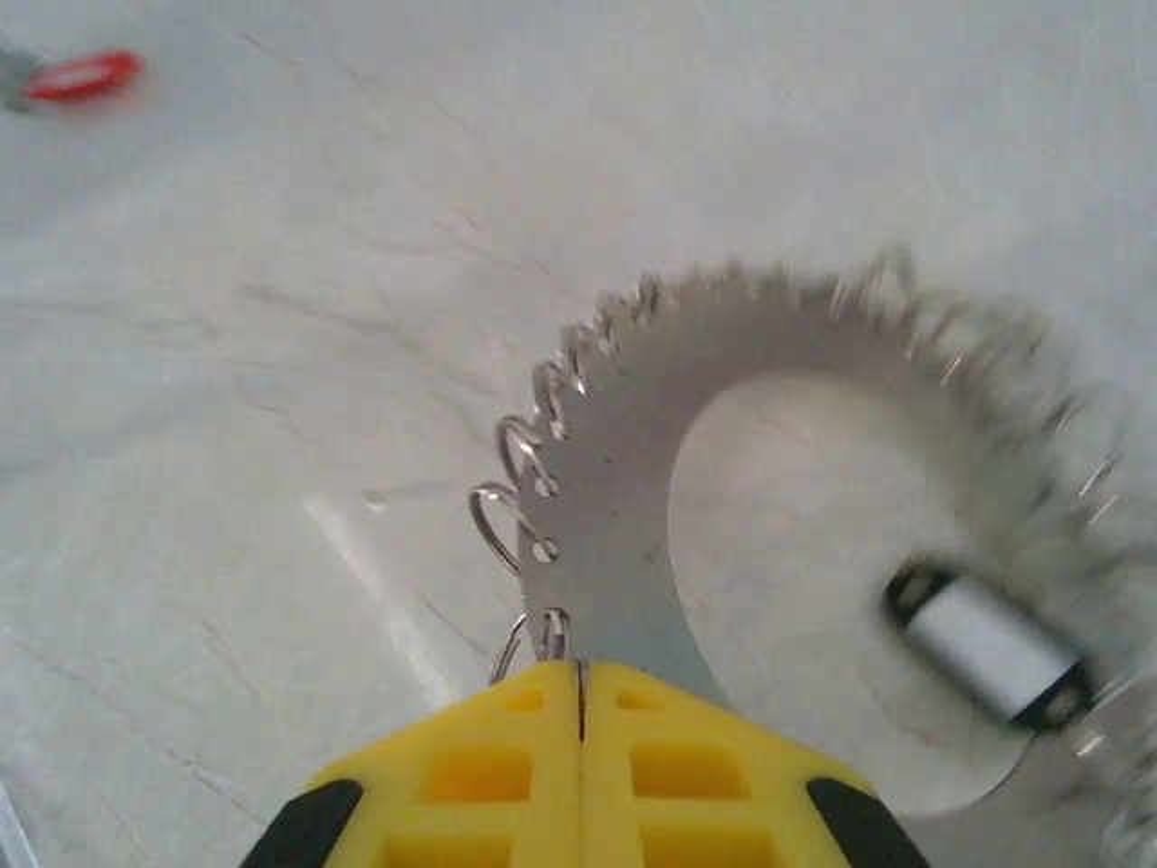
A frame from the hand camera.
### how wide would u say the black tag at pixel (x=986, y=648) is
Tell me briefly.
Approximately 2.4 cm.

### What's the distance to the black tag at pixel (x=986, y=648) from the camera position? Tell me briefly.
Roughly 15.1 cm from the viewpoint.

